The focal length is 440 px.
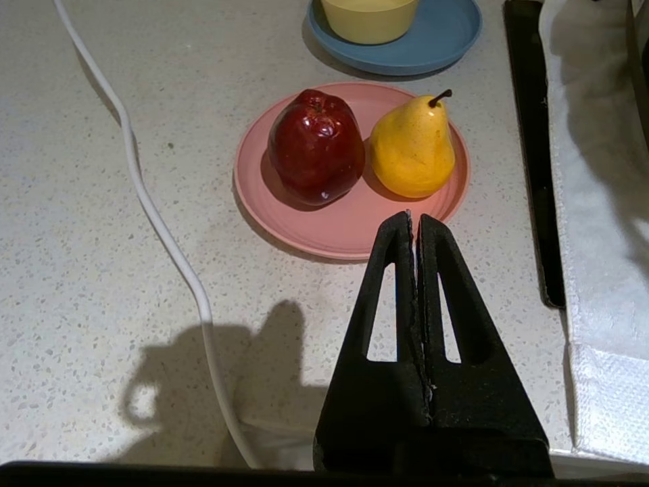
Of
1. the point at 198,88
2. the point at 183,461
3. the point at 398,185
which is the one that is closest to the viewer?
the point at 183,461

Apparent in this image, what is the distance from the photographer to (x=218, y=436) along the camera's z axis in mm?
287

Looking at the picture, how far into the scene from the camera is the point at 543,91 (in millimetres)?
456

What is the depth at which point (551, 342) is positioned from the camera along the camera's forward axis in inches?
12.14

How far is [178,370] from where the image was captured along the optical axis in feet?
1.023

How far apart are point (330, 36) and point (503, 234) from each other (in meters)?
0.303

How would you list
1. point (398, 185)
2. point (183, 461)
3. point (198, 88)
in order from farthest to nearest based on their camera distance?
point (198, 88) > point (398, 185) > point (183, 461)

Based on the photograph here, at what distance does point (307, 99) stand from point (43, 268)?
24.2 cm

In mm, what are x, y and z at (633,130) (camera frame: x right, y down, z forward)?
(302, -110, 402)

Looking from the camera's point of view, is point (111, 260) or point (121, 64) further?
point (121, 64)

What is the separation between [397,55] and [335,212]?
0.755 feet

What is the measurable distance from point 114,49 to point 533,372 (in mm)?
530

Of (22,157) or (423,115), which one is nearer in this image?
(423,115)

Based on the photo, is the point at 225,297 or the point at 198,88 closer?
the point at 225,297

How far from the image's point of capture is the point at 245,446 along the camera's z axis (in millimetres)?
279

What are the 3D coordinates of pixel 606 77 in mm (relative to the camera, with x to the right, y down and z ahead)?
(302, -178, 443)

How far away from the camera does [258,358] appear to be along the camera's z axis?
1.029 ft

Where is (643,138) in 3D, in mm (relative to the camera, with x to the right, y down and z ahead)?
(308, -102, 396)

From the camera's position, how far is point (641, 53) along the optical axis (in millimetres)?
359

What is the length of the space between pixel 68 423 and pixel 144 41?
40.9 centimetres

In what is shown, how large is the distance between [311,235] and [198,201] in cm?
10.6

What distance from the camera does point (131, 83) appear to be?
478 millimetres

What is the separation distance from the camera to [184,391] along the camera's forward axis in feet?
0.996
